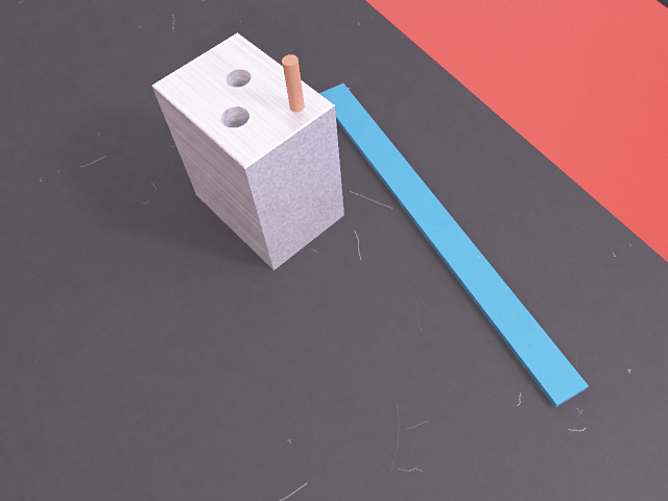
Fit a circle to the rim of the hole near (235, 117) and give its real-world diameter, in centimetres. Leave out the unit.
1.1

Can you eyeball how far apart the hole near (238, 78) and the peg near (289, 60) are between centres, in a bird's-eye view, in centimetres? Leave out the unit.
3.0

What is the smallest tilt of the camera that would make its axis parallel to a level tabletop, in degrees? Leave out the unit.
57

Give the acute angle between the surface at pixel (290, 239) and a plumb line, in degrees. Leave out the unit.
0

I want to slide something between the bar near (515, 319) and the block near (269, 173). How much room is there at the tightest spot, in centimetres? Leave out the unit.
2.7

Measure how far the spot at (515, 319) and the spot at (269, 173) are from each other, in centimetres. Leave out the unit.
12.0

